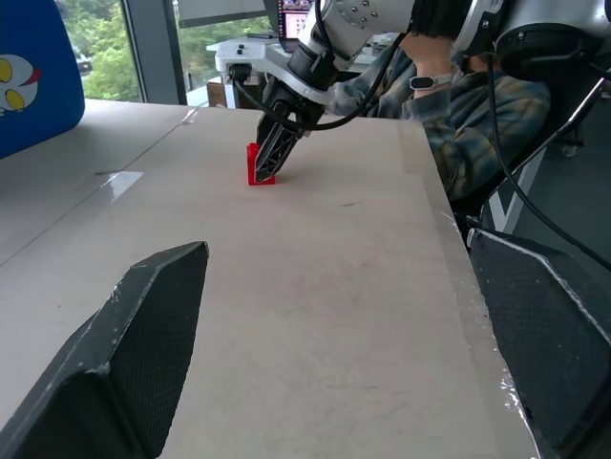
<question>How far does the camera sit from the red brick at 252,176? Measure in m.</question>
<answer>Approximately 0.400 m</answer>
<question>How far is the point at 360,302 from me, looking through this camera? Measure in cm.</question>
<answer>Approximately 26.8 cm</answer>
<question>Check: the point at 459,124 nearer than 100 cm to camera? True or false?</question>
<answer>True</answer>
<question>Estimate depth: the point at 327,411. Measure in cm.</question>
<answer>Approximately 20.1 cm</answer>
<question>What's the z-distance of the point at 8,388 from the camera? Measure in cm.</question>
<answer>Approximately 21.1 cm</answer>
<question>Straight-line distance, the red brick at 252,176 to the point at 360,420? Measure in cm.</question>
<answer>Approximately 27.1 cm</answer>
